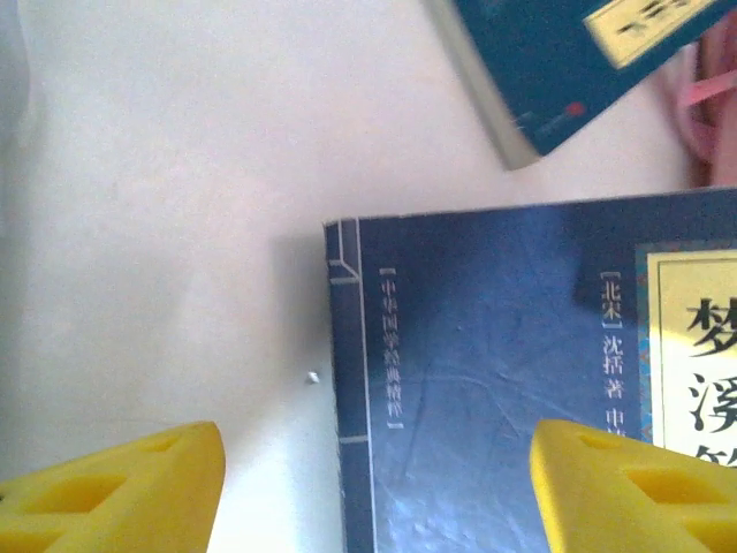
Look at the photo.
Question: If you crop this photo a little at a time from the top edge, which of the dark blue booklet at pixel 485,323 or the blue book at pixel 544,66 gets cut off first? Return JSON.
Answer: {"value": "the blue book"}

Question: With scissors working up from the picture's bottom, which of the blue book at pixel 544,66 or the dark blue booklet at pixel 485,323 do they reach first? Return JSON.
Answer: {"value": "the dark blue booklet"}

